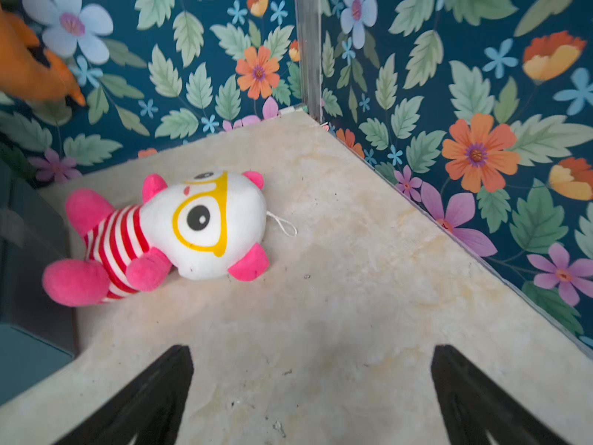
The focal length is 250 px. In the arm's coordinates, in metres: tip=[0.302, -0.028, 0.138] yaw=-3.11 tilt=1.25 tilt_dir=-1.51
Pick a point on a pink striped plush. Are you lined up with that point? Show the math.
Pink striped plush: at (172, 230)
Spot straight below the gripper: (321, 420)
Gap right in the picture ≈ -0.129 m
Gap up in the picture ≈ 0.118 m
Picture right, in the arm's axes = (cos(yaw), sin(yaw)) = (cos(-3.11), sin(-3.11)) = (-1.000, -0.032)
Picture up, in the arm's axes = (-sin(yaw), cos(yaw)) = (0.032, -1.000)
Move = gap right * picture right + gap up * picture up = -0.129 * (-1.000, -0.032) + 0.118 * (0.032, -1.000) = (0.133, -0.114) m
Goal = tip + move = (0.302, -0.028) + (0.133, -0.114) = (0.435, -0.142) m
Distance to move = sqrt(0.133^2 + (-0.114)^2) = 0.175 m
Lined up (within 0.02 m)? 0.175 >= 0.02, so no
